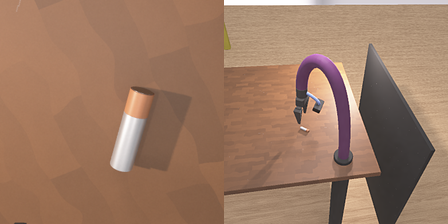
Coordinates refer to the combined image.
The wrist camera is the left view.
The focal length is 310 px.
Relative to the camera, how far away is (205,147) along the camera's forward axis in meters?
0.192

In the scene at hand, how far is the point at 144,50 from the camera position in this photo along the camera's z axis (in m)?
0.176

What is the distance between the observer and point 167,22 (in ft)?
0.558

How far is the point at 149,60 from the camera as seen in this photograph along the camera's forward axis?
0.178 metres

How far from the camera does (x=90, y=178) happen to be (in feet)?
0.675

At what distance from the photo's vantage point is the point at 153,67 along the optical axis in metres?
0.179

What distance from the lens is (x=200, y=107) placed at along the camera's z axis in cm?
18.4
